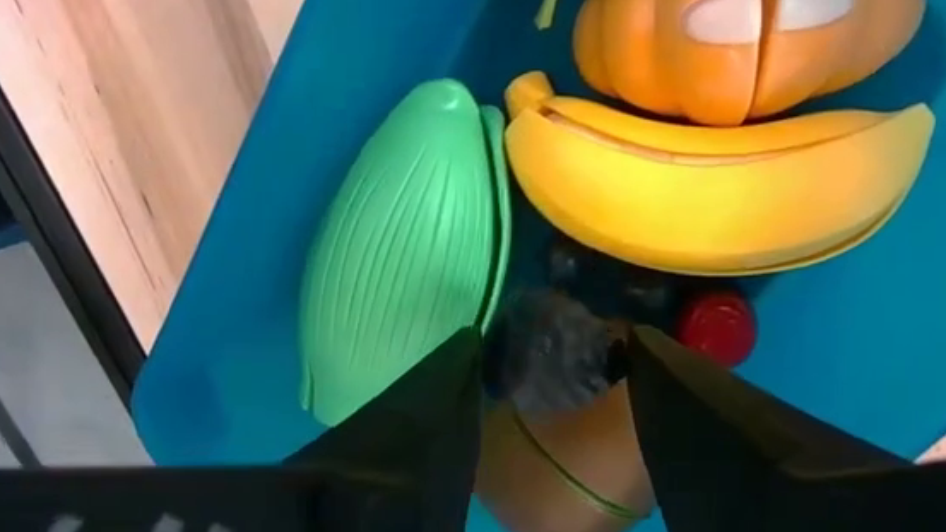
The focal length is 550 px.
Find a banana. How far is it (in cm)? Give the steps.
Location: (750, 199)
Endpoints: (510, 164), (903, 197)
Size in the image = √((903 - 510)² + (197 - 164)²) = 394 px
True size ≈ 8.4 cm
Depth = focal length × true size / size in the image = 550 × 8.4 / 394 = 11.7 cm
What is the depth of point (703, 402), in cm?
7.1
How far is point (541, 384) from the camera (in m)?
0.100
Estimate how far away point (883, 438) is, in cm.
16.1
